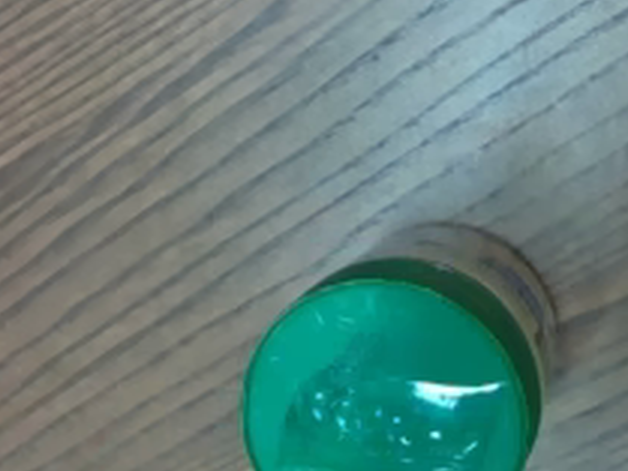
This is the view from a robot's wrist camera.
> Let me check the distance from pixel (521, 205) to pixel (118, 97). [cm] Roughly is fine.
13
> Would you say pixel (356, 97) is behind pixel (422, 469), depth-wise, from the camera's view? Return a boolean.
true
> Any idea how far pixel (202, 88) is from pixel (542, 271) in cm? Roughly is fine.
11
> Need depth of pixel (202, 88) from the camera. [cm] Roughly is fine.
30
> Tell me the distance between the camera and pixel (542, 271). [cm] Roughly is fine.
28
> How far back from the lens is pixel (118, 97) in cm? Roughly is fine.
31
> What distance is pixel (521, 205) from the camera at in cm? Roughly is fine.
28
> Does pixel (512, 160) fall at a range of less than 53 cm from the camera? Return a boolean.
true
